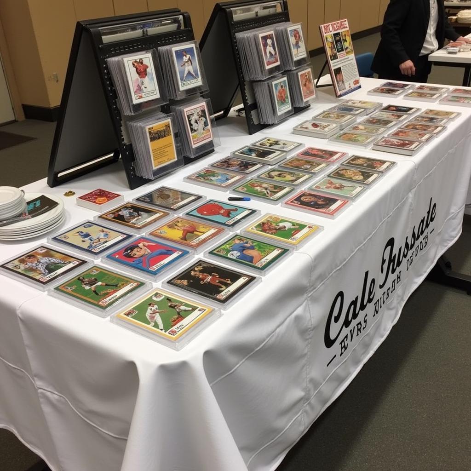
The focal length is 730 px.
For the black display easel near (98, 94), the width is 0.31 metres.
Judging from the image, the graded trading card near (164, 314) is about 0.14 metres long.
Looking at the graded trading card near (164, 314) and the black display easel near (98, 94), the camera sits closer to the graded trading card.
Relative to the camera, the stack of trading cards near (317, 203) sits at a depth of 1.30 metres.
